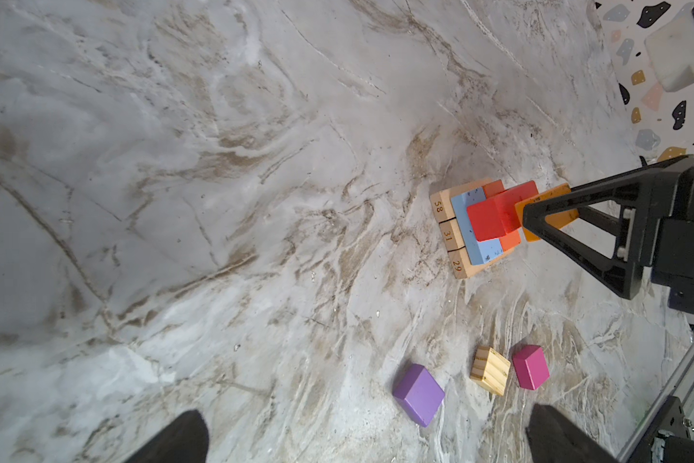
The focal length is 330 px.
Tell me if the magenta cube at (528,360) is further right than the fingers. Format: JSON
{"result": true}
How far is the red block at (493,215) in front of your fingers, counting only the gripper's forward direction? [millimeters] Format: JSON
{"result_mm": 180}
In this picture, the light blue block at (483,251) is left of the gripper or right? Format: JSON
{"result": "right"}
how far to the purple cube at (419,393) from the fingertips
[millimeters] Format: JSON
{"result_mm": 167}
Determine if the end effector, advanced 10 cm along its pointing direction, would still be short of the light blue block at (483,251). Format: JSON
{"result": true}
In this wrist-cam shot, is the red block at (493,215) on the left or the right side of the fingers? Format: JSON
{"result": "right"}
